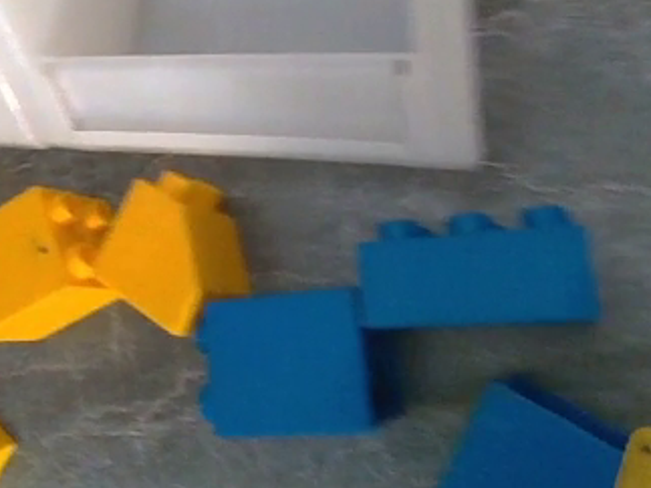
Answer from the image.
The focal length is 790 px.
Is the long blue brick located at (474, 269) nearer the camera than point (79, 323), or is it the reverse? Tell me briefly.
Answer: Going with the long blue brick located at (474, 269).
How far is point (232, 222) from me, looking through this camera in millimetres? Tell me briefly.
Answer: Approximately 224 mm.
Compare point (458, 119) with point (573, 198): which one is closer to the camera? Answer in a sentence.
Answer: Point (458, 119) is the nearer one.
If I'm looking through this camera, how far away is point (383, 388) in millimetres? Tell me briefly.
Answer: Depth: 191 mm.
How far does point (293, 63) lie from the point of view of this shot in millimetres? Answer in a sentence.
Answer: The camera is 176 mm from point (293, 63).
How far away does point (107, 95) sit from the point where this was shot in millimetres? Tell me briefly.
Answer: Approximately 197 mm.
What distance separates point (458, 119) from the long blue brick located at (474, 269) in millimetres? Tell me briefly.
Answer: Close to 32 mm.
What's the straight distance from point (107, 95) over to point (383, 388) in millimetres? Tell me briefly.
Answer: About 100 mm apart.
